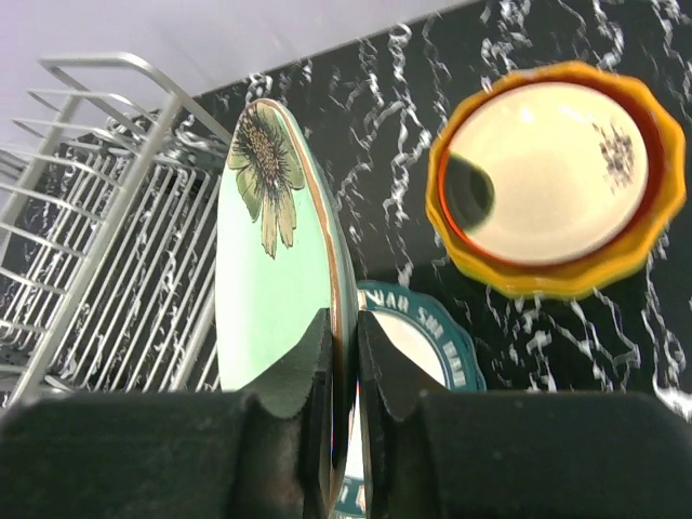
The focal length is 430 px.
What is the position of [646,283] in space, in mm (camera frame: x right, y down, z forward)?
(242, 16, 343)

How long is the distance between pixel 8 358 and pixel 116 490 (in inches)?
30.64

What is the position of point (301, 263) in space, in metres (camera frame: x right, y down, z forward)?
(-0.022, 0.000, 0.187)

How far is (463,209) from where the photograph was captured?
0.36 m

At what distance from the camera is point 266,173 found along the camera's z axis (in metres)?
0.21

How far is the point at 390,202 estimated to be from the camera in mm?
465

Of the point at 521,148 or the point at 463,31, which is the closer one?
the point at 521,148

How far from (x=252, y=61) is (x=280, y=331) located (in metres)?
0.52

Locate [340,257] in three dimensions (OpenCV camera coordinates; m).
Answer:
(-0.003, -0.002, 0.127)

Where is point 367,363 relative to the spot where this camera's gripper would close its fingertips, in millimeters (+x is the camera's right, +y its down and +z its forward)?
(6, 3, -53)

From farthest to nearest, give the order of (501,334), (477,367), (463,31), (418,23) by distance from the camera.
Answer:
(418,23) > (463,31) > (501,334) > (477,367)

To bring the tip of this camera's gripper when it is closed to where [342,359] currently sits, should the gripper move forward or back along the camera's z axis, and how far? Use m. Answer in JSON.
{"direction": "back", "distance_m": 0.032}

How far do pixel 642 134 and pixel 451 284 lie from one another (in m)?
0.19

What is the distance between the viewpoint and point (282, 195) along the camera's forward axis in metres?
0.20

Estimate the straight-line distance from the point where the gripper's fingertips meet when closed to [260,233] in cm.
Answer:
10.2

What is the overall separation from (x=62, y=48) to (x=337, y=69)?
38.5 centimetres

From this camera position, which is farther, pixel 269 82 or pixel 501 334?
pixel 269 82

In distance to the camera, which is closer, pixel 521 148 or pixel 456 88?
pixel 521 148

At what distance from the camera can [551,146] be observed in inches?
13.92

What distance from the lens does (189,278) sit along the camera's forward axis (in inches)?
21.43

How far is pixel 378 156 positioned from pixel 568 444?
48.0 cm

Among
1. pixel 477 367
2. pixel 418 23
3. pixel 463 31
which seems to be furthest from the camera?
pixel 418 23

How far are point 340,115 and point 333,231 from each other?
1.447 feet

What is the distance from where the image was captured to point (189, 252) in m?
0.56

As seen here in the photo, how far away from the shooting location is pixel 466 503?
0.098ft

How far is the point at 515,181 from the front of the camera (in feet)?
1.19

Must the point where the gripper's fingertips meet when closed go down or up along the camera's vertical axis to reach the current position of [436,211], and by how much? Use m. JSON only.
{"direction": "up", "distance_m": 0.066}
